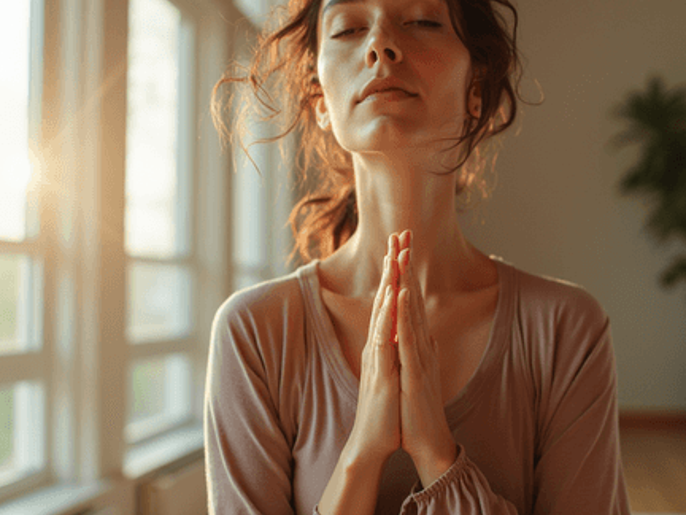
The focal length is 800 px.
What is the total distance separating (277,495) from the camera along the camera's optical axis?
907 millimetres

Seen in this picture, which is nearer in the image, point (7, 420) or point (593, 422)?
point (593, 422)

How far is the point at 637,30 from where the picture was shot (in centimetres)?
596

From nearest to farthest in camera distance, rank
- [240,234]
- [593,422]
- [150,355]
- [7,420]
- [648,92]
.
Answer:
1. [593,422]
2. [7,420]
3. [150,355]
4. [240,234]
5. [648,92]

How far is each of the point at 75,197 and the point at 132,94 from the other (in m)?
0.74

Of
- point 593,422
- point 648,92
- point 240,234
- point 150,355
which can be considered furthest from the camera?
point 648,92

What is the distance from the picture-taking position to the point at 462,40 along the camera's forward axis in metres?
0.92

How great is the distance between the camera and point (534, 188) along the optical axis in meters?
6.08

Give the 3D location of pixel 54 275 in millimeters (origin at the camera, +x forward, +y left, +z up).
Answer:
(2453, 853, -54)

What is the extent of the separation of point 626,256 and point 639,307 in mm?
393

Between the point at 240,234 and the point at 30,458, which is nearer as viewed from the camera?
the point at 30,458

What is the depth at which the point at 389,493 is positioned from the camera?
35.8 inches

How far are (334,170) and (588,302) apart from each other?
44 centimetres

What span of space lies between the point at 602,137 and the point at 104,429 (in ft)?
15.2

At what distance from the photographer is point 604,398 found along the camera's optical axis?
914mm

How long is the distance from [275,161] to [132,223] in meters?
1.54

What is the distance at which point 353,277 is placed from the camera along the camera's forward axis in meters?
1.00

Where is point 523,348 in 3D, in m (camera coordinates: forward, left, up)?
(0.93, -0.21, -0.11)

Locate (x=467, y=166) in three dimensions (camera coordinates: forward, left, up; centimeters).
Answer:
(120, -19, 14)

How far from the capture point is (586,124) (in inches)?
236

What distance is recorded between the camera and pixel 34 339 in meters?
2.40

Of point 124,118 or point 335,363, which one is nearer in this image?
point 335,363

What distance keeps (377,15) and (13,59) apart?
176 cm
